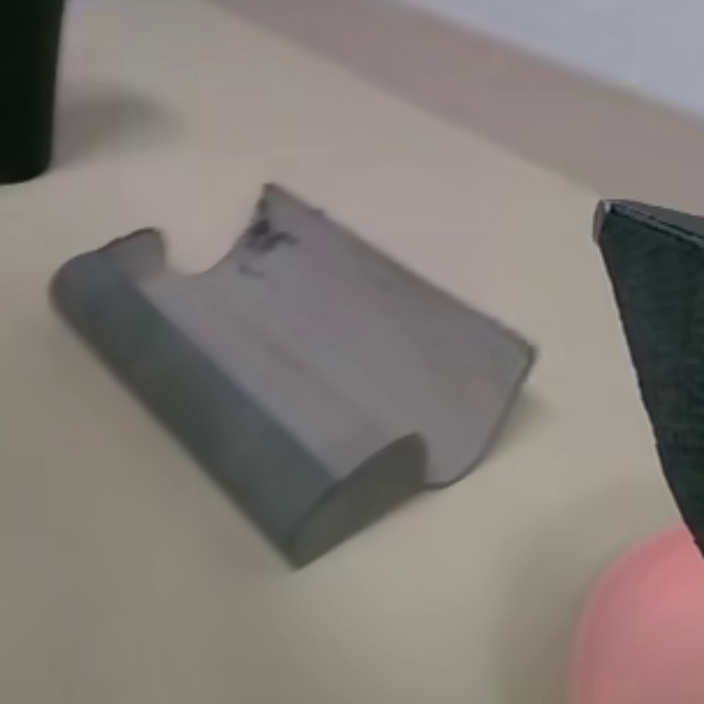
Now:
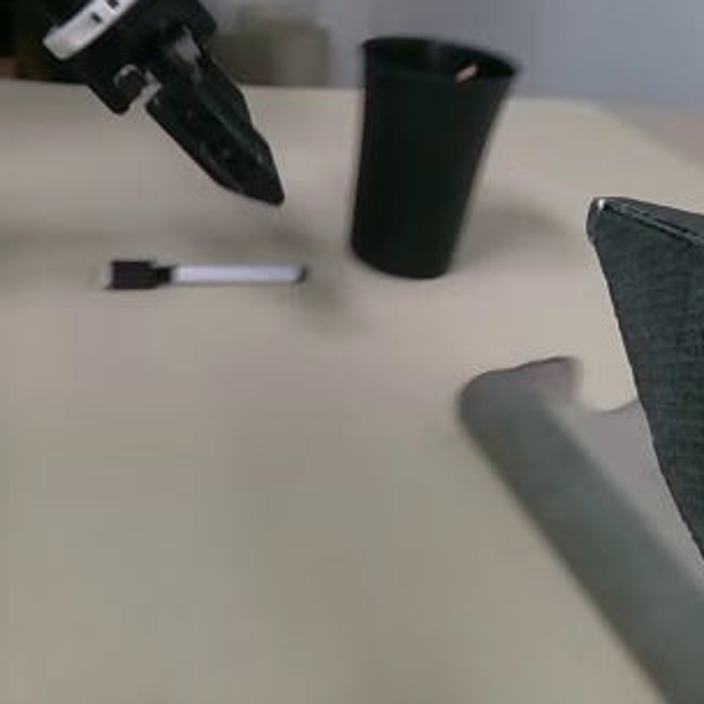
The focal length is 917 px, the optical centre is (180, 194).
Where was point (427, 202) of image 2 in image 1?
[6, 100]
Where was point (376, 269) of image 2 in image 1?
out of view
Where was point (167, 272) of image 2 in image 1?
out of view
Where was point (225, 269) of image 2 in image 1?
out of view
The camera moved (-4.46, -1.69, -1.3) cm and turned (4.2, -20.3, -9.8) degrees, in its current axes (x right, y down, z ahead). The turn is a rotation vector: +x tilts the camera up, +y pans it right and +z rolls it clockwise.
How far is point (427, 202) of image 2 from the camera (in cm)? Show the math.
Same point in image 1: (6, 100)
Lens distortion: small
With the camera's turn undone = (6, 100) rotated by (-4.2, 20.3, 9.8) degrees = (346, 168)
Parallax in x = 346 - 427 = -81 px
Pixels from centre = 346 - 180 = 166 px
Depth = (focal length * move right - pixels from centre * move ahead) / parallax = (917 * (-4.46) - 166 * (-1.3)) / (-81) = (-4089.82 - (-215.8)) / (-81) = -3874.02 / (-81) = 47.8 cm
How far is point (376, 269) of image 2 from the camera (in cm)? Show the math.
Same point in image 1: out of view, so can't triangulate
Depth by eye ~ 49.5 cm
